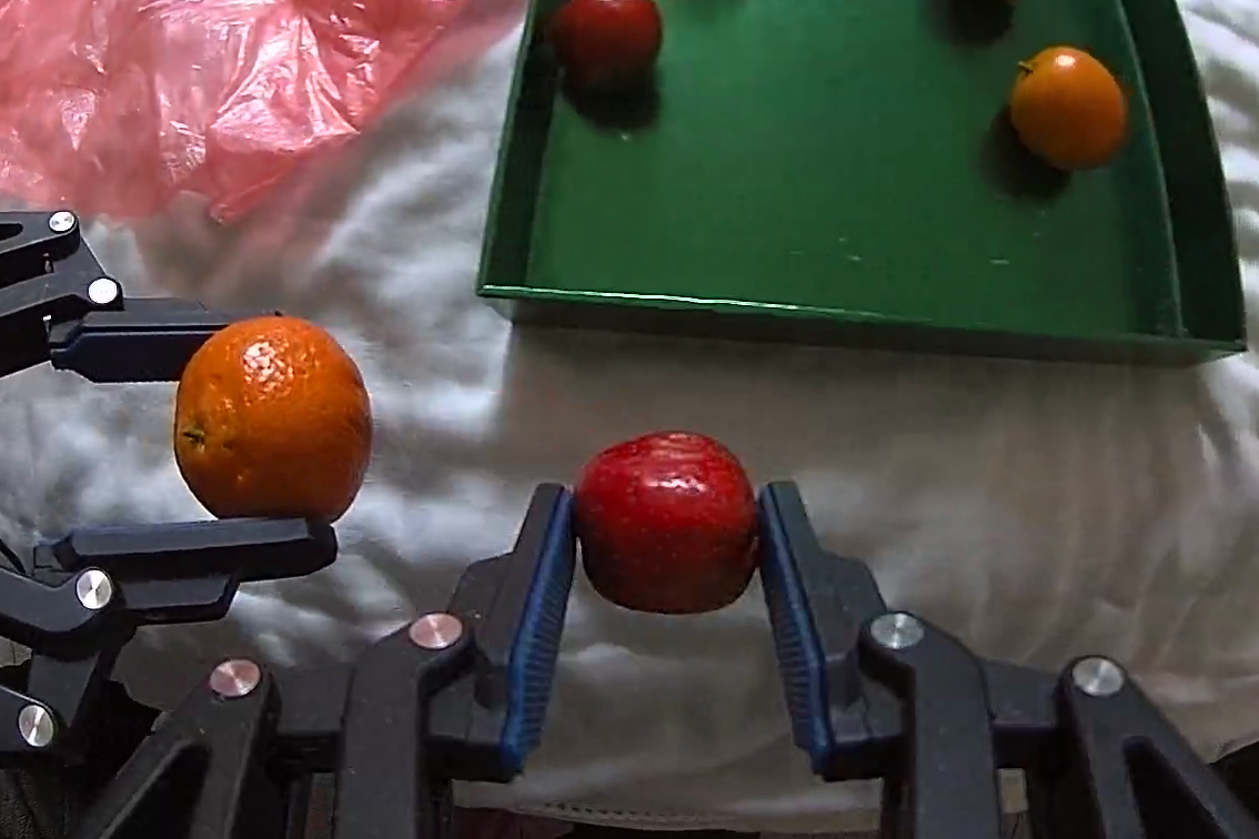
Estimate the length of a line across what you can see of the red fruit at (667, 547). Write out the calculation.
Real span ≈ 3.2 cm
Edge pixels: (659, 432), (672, 615)
Apparent span = √((672 - 659)² + (615 - 432)²) = 183 px
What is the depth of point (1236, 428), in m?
0.165
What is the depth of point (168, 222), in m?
0.193
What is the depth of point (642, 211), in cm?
19.6
